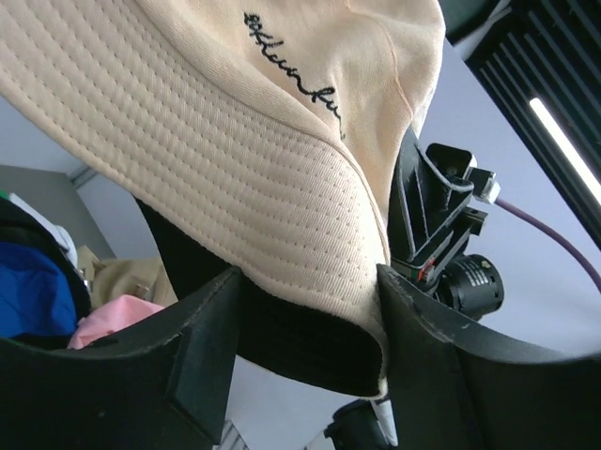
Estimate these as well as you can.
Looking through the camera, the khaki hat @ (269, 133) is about 0.127 meters away.
